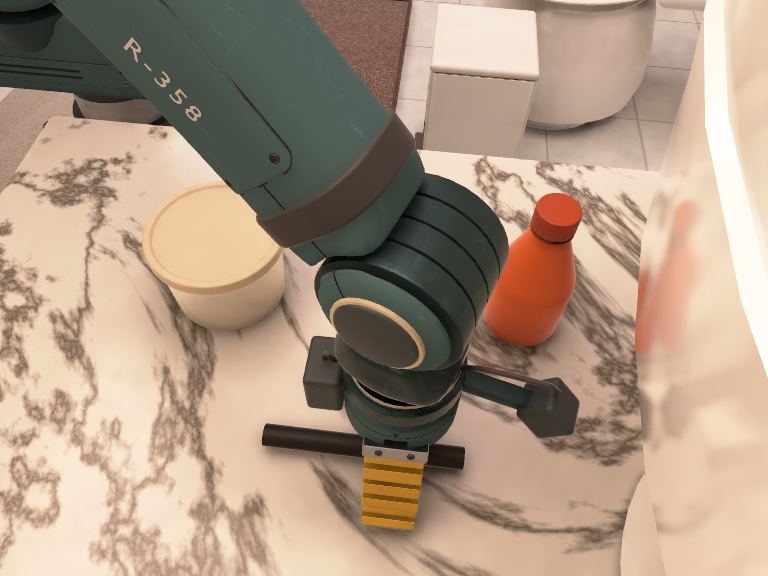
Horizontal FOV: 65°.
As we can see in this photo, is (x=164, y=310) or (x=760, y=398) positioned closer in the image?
(x=760, y=398)

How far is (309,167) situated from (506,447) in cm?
29.5

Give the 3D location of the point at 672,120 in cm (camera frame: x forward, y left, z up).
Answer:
(196.4, -93.5, 54.3)

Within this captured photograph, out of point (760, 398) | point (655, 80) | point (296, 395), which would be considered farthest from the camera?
point (655, 80)

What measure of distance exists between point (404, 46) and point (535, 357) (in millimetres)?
1893

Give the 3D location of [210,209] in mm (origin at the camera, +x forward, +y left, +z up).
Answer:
(464, 133, 60)

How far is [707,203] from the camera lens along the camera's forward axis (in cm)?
15.5

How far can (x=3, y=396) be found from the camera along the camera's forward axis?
0.448m

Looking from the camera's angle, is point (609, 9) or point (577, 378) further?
point (609, 9)

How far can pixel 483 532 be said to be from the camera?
0.400 m

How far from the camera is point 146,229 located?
44.9 cm

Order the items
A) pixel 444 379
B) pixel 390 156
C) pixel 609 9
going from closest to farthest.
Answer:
pixel 390 156, pixel 444 379, pixel 609 9

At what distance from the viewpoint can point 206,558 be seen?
387 millimetres

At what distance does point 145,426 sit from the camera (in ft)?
1.434

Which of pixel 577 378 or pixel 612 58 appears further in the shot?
pixel 612 58

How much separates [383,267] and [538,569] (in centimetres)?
26.6

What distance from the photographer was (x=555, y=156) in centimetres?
185.4

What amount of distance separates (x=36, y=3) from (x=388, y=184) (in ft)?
1.803

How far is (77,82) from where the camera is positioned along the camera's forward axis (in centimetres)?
65.4

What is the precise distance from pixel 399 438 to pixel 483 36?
1.395 m

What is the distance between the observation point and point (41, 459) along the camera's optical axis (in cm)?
42.2

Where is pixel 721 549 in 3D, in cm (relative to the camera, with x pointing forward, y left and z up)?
(14.7, -8.2, -6.3)

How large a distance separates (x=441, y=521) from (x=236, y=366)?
0.623 feet
